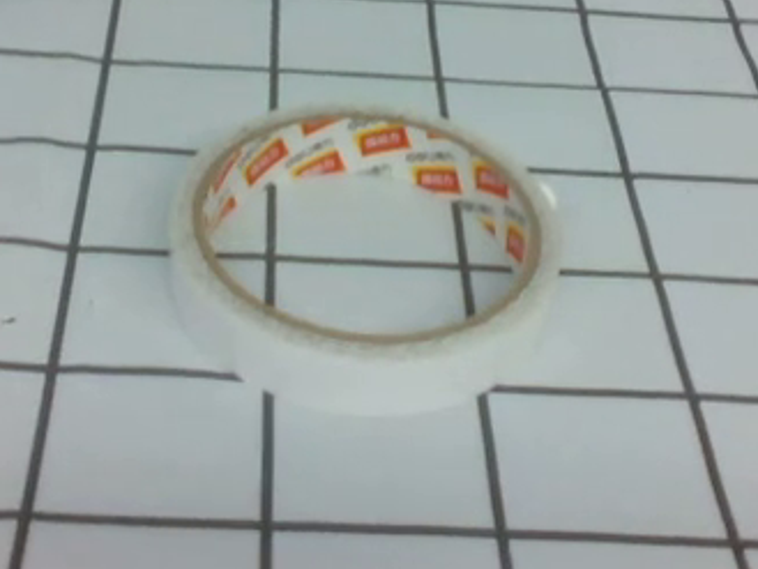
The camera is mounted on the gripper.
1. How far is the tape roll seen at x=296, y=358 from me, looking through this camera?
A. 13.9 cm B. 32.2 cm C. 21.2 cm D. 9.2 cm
B
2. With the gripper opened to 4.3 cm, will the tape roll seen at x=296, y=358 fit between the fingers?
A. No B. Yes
A
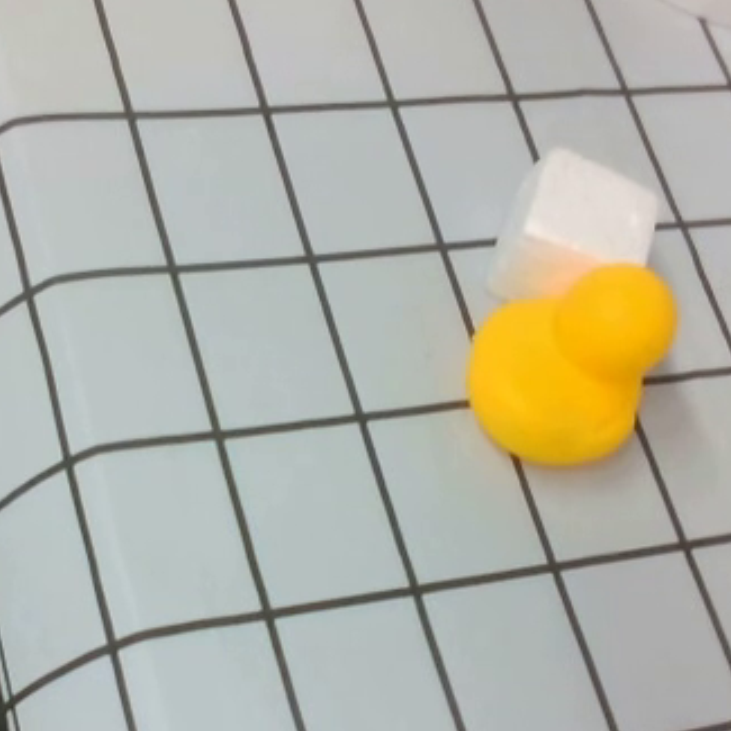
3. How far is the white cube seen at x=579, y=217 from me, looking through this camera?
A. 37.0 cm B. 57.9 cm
A
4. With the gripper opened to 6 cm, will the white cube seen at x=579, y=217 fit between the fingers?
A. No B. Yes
B
